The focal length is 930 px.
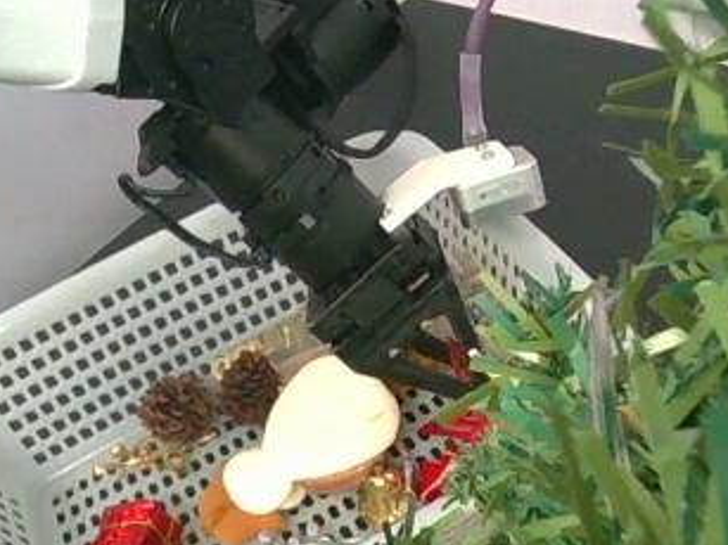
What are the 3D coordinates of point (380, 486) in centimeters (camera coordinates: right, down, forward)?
(0.9, 11.7, 49.6)

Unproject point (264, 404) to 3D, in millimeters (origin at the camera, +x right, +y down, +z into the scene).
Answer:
(-60, 80, 559)

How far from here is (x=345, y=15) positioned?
0.45 metres

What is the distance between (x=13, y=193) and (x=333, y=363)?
0.34 metres

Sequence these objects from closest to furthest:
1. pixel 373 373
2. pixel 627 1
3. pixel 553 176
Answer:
pixel 373 373 < pixel 553 176 < pixel 627 1

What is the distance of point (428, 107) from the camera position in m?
0.78

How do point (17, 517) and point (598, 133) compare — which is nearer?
point (17, 517)

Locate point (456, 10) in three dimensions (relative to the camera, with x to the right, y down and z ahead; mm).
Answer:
(85, -236, 874)

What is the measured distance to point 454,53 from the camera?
822 mm

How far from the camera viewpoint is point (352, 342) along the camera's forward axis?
45.0cm

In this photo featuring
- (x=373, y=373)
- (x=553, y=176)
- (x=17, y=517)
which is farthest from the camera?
(x=553, y=176)

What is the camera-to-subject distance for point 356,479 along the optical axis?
507 millimetres

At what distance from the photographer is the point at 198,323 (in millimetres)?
588

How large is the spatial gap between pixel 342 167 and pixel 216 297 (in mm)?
170

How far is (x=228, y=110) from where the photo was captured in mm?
401

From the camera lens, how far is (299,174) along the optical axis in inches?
17.18

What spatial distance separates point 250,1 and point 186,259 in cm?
21.5

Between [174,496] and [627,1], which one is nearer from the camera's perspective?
[174,496]

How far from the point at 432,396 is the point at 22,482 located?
0.26 m

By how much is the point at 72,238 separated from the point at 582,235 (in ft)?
1.38

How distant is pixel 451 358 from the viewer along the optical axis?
1.599ft

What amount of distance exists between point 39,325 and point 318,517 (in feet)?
0.66

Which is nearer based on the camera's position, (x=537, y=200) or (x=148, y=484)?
(x=537, y=200)
